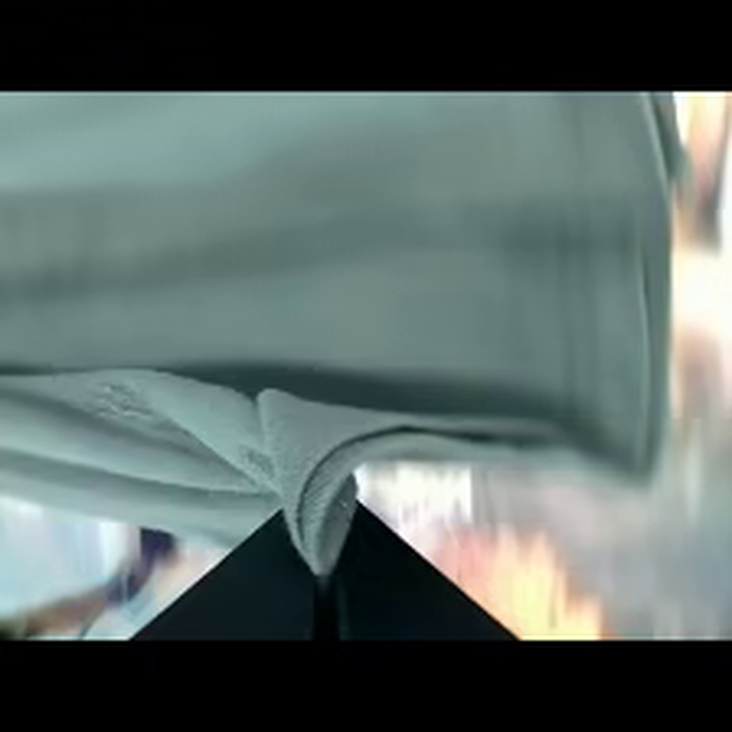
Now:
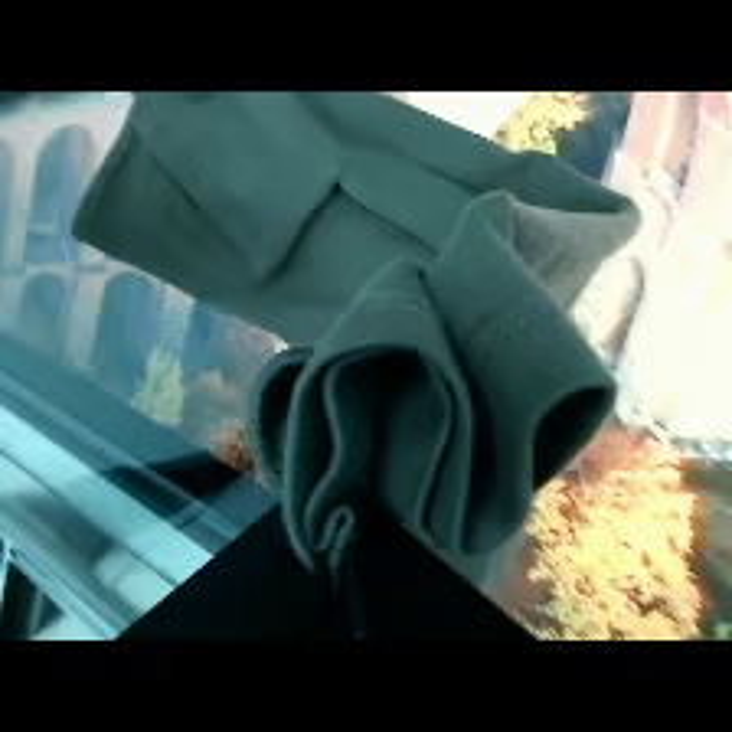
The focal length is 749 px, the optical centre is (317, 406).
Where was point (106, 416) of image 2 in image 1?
out of view
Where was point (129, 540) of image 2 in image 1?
out of view
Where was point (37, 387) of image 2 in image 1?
out of view
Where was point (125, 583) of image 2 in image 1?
out of view
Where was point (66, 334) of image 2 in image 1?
out of view
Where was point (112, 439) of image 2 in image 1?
out of view
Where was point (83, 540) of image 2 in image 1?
out of view
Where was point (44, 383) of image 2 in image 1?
out of view
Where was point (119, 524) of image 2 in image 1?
out of view
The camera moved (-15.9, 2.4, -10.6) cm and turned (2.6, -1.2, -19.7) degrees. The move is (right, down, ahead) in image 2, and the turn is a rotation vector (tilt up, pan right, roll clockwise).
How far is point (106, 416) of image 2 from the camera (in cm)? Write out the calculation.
Match in image 1: out of view, so can't triangulate
Estimated depth ≈ 64.8 cm
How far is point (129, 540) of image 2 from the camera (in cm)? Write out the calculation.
Match in image 1: out of view, so can't triangulate
Estimated depth ≈ 63.0 cm
